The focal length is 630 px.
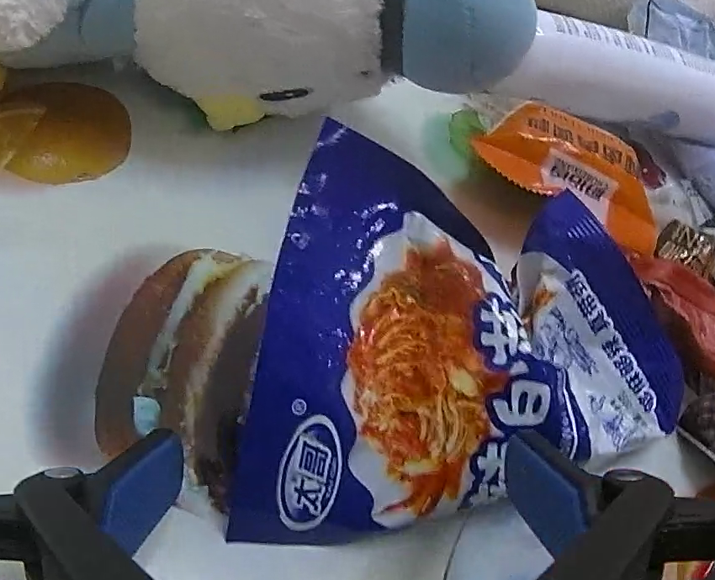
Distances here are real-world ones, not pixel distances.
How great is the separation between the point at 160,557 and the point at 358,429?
64 millimetres

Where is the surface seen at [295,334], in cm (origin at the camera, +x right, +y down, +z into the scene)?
(-1.6, 1.1, 15.9)

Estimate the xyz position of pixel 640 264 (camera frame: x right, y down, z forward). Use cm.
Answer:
(11.7, -1.1, 24.3)

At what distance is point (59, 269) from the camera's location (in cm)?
19.5

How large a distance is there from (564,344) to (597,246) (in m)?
0.038

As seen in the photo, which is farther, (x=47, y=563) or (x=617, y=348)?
(x=617, y=348)

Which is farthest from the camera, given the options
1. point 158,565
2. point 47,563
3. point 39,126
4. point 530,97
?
point 530,97

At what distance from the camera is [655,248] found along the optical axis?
0.915ft

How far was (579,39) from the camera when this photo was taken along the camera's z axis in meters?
0.325

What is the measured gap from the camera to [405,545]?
0.177 metres

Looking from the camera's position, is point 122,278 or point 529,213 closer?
point 122,278

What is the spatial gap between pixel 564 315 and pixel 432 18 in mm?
115

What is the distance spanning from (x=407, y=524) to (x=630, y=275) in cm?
12.1

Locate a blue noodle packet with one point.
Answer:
(390, 355)

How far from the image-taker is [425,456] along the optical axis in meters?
0.168

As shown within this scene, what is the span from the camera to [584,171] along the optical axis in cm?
26.7

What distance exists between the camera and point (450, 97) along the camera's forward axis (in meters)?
0.341

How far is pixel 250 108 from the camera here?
0.248 meters
